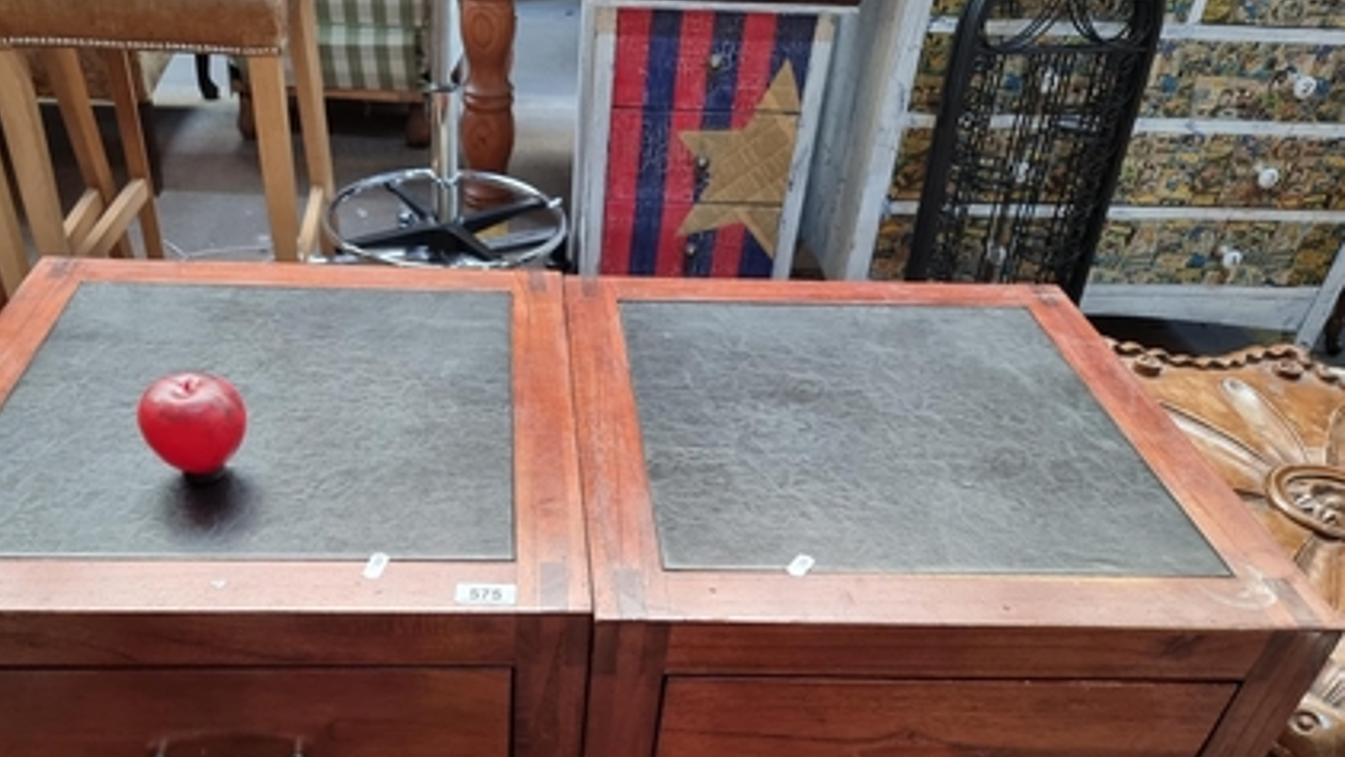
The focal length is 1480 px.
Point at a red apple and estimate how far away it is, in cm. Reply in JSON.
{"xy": [193, 423], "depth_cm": 106.4}
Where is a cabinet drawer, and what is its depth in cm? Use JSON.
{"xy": [215, 745], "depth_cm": 110.1}
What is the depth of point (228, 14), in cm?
183.9
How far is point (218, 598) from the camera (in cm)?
101.9
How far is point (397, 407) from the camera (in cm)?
121.5
